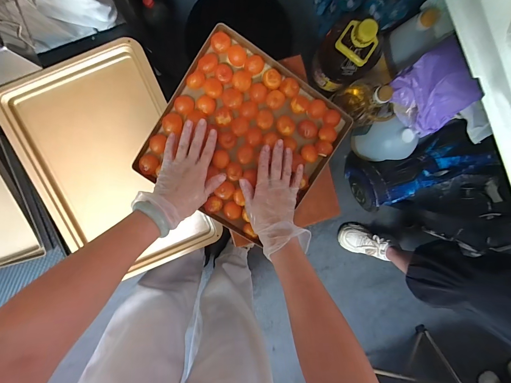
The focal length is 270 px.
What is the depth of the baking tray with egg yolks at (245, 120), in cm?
47.6
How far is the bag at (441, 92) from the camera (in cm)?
73.2
